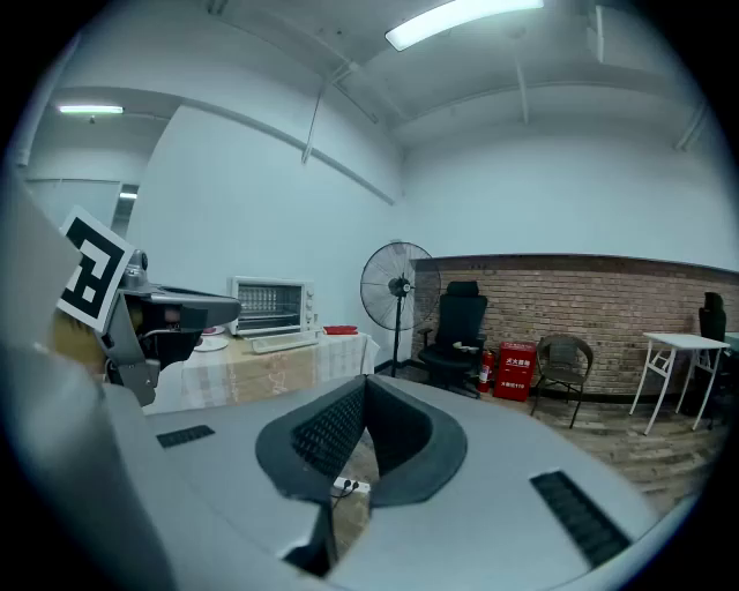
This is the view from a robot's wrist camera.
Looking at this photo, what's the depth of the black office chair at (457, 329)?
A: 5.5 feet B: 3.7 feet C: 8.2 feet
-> A
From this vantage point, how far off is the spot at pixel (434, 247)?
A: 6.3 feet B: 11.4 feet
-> A
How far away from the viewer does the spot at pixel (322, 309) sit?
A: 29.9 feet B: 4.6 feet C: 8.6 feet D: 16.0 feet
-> B
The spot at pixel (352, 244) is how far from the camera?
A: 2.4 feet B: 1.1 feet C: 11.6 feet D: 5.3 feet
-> D
